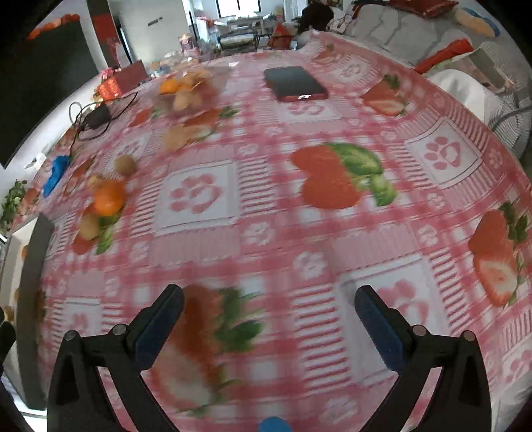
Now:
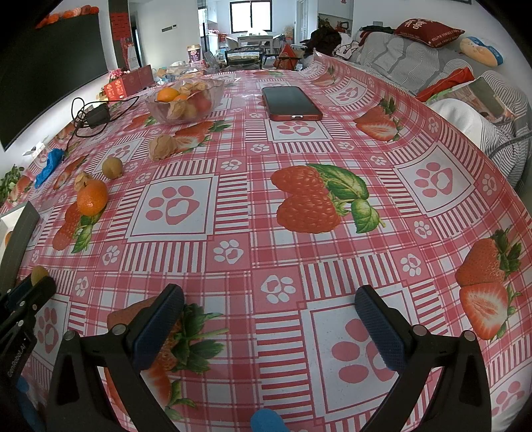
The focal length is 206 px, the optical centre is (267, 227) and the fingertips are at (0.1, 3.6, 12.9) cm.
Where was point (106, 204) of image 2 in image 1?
[125, 202]
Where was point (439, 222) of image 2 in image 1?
[451, 194]
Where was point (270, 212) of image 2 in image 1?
[293, 192]
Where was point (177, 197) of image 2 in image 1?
[199, 185]
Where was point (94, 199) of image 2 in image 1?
[112, 198]
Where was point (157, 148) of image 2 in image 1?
[168, 140]
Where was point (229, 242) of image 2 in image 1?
[258, 224]
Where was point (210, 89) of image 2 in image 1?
[214, 76]
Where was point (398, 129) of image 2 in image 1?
[404, 104]
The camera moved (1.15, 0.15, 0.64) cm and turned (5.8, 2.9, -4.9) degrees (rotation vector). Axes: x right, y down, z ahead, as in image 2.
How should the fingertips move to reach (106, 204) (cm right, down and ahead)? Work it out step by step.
In image 1: (125, 202)
Lens distortion: too large to triangulate
Depth ~ 16.1 cm
Right of the camera ~ -16.4 cm
Down from the camera ~ -2.3 cm
Offset = (right, down, depth) - fingertips = (-16.4, -2.3, 16.1) - (0.1, 3.6, 12.9) = (-16.5, -5.9, 3.2) cm
Between the fingers? no
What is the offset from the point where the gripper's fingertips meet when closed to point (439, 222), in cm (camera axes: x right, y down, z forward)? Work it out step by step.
In image 1: (451, 194)
Lens distortion: too large to triangulate
Depth ~ 13.5 cm
Right of the camera ~ 15.2 cm
Down from the camera ~ -0.4 cm
Offset = (right, down, depth) - fingertips = (15.2, -0.4, 13.5) - (0.1, 3.6, 12.9) = (15.1, -4.0, 0.6) cm
Between the fingers? no
